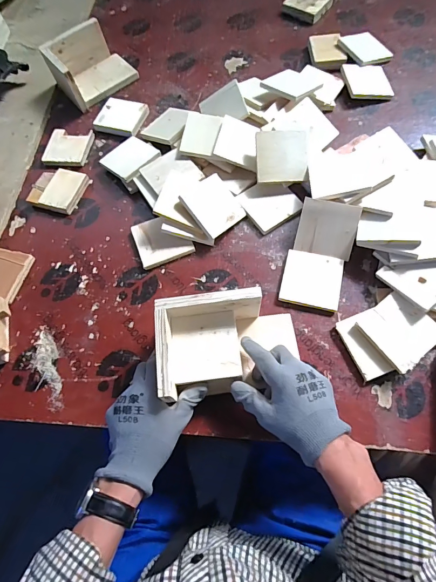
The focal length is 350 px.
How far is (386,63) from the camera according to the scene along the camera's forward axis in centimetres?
73.1

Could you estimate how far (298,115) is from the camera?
632 millimetres

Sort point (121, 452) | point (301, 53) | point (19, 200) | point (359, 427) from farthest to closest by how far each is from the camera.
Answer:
point (301, 53) → point (19, 200) → point (359, 427) → point (121, 452)

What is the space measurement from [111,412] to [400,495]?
33.2cm

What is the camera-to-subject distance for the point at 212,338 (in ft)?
1.561

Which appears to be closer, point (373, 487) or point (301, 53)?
point (373, 487)

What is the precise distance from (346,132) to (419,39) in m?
0.313

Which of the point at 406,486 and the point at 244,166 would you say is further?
the point at 244,166

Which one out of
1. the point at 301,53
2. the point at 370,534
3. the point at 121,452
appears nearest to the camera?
the point at 370,534

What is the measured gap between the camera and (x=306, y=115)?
630mm

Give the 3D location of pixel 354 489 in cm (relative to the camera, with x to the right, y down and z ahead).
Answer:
(13.8, 20.0, 35.2)

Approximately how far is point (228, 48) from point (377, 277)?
631mm

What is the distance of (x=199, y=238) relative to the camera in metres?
0.583

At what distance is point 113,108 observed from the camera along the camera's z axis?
72.7cm

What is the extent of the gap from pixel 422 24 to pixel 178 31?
55.2cm

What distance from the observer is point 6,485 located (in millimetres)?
1167

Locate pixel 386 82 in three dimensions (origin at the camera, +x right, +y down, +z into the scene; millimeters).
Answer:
(335, -414, 695)

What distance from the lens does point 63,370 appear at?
523mm

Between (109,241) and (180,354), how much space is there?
0.270m

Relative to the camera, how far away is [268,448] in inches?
23.76

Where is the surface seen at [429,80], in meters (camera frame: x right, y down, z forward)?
(0.426, -0.425, 0.704)

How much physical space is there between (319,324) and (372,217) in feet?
0.609

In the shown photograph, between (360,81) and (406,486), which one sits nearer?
(406,486)
